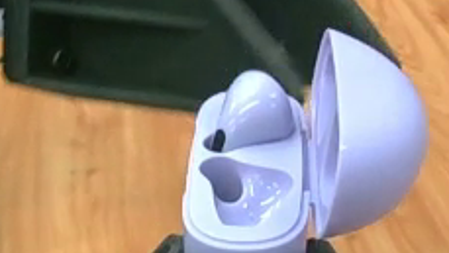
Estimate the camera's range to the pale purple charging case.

11.6 centimeters

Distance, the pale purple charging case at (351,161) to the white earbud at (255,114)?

2.6 centimeters

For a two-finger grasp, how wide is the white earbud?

1.3 centimeters

